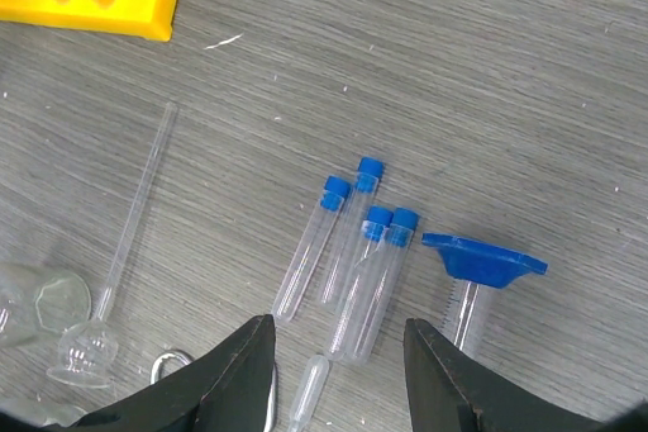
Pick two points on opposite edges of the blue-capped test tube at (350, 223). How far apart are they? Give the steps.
Real span ≈ 8.3 cm
Opposite edges: (324, 305), (372, 158)
Span in the image = √((372 - 324)² + (305 - 158)²) = 155 px
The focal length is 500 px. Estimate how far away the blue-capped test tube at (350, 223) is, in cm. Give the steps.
Depth = focal length · real span / span in the image = 500 · 8.3 / 155 = 26.8 cm
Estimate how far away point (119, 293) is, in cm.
30.1
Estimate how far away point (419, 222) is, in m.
0.27
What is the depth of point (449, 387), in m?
0.09
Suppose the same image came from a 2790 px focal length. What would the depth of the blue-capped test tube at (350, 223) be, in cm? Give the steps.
Depth = focal length · real span / span in the image = 2790 · 8.3 / 155 = 149.4 cm
